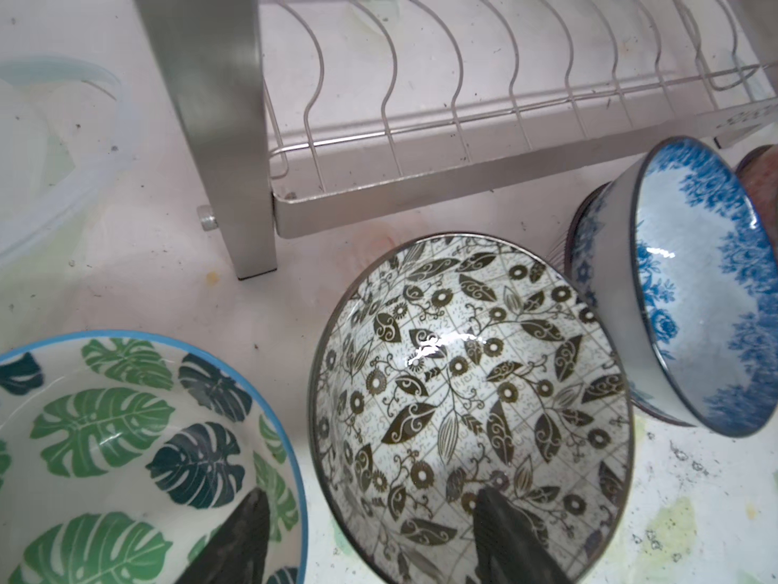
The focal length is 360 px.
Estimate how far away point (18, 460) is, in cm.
12.6
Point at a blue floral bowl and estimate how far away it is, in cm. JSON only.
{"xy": [676, 273], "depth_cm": 19.9}
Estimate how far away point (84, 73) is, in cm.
18.4
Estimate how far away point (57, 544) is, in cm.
13.4
